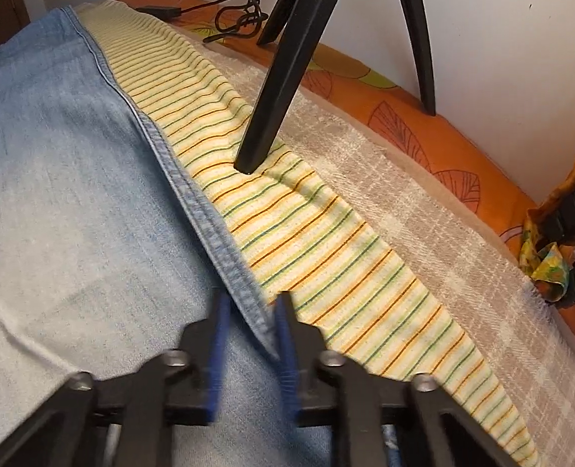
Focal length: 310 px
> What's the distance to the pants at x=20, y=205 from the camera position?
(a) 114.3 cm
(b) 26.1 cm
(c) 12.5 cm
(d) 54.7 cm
c
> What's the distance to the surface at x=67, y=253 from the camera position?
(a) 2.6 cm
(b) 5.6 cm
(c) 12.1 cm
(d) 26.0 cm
c
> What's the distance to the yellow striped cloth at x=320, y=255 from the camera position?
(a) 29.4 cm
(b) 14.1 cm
b
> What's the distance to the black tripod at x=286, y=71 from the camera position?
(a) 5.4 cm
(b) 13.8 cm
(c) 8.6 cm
b
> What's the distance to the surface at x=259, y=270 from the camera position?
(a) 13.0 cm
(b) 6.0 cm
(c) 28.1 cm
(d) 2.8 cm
a
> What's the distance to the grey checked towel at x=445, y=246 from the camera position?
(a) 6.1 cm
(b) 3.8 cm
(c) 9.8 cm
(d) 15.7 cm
d
